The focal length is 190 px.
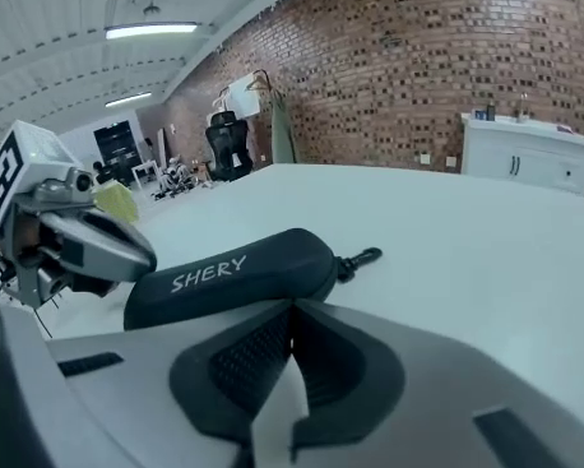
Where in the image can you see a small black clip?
(361,259)

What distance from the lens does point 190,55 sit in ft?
9.014

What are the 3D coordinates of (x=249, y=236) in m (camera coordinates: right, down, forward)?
(-0.063, 0.005, 0.285)

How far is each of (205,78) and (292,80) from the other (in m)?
2.234

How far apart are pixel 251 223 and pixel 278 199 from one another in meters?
0.084

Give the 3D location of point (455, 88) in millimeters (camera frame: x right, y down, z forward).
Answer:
(1355, -1125, 1017)

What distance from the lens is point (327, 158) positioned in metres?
2.232

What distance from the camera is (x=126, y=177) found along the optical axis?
16.617 ft

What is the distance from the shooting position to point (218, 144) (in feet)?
6.359

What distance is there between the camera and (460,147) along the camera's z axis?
49.16 inches

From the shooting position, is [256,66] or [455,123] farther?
[256,66]

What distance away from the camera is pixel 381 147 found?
5.698 feet

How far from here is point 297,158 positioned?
217.8 centimetres

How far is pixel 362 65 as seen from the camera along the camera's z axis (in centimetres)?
136.9

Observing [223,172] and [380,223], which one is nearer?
[380,223]

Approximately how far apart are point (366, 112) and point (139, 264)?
6.967 feet

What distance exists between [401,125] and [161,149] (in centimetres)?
766.8

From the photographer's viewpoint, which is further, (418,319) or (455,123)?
(455,123)
